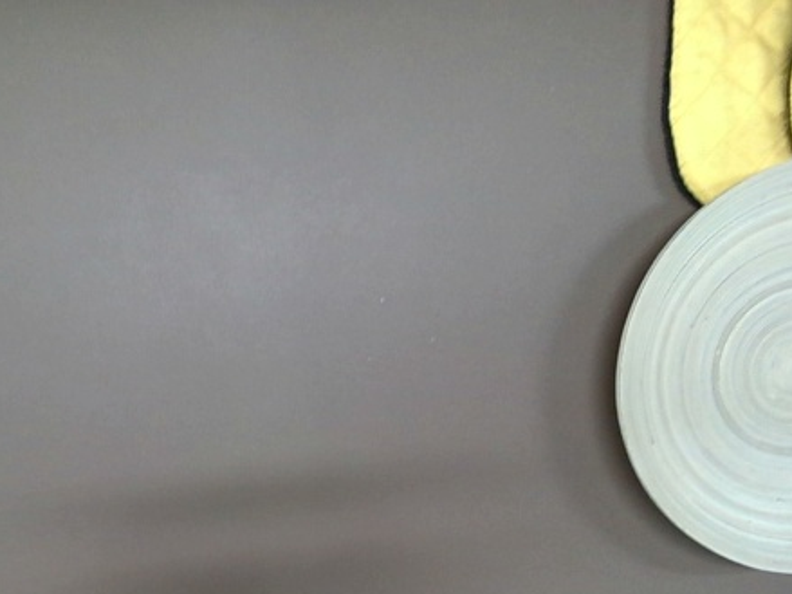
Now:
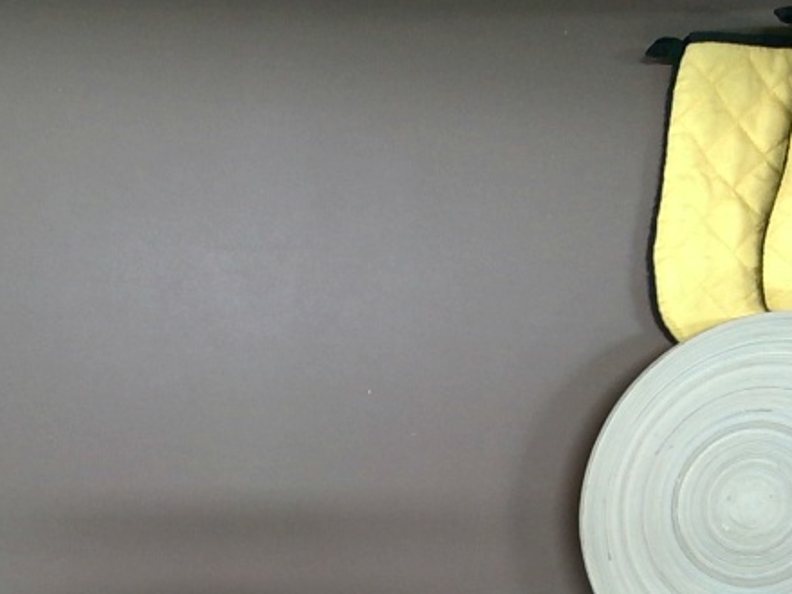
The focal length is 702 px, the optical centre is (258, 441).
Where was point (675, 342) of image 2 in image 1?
[700, 205]
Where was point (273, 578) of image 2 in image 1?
[306, 505]
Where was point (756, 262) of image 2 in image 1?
[783, 106]
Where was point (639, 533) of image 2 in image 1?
[681, 412]
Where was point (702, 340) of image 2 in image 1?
[729, 198]
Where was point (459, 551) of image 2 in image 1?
[494, 454]
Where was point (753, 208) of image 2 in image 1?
[774, 47]
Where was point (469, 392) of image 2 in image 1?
[488, 287]
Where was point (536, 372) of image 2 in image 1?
[556, 257]
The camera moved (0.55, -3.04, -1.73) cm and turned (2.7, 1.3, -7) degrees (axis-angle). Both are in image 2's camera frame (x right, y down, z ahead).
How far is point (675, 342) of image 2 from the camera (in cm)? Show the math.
Match in image 1: (700, 205)
Lens distortion: small
With the camera's turn undone = (700, 205) rotated by (-2.7, -1.3, 7) degrees = (695, 297)
Disparity in y = 297 − 342 = -45 px
Pixels from centre = 297 − 441 = -144 px
Depth = (focal length × move down − pixels from centre × move ahead) / disparity = (702 × (-3.04) − (-144) × (-1.73)) / (-45) = (-2134.08 − 249.12) / (-45) = -2383.2 / (-45) = 53.0 cm
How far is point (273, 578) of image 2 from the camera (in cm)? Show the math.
Match in image 1: (306, 505)
Lens distortion: small
With the camera's turn undone = (306, 505) rotated by (-2.7, -1.3, 7) degrees = (280, 543)
Disparity in y = 543 − 578 = -35 px
Pixels from centre = 543 − 441 = 102 px
Depth = (focal length × move down − pixels from centre × move ahead) / disparity = (702 × (-3.04) − 102 × (-1.73)) / (-35) = (-2134.08 − (-176.46)) / (-35) = -1957.62 / (-35) = 55.9 cm
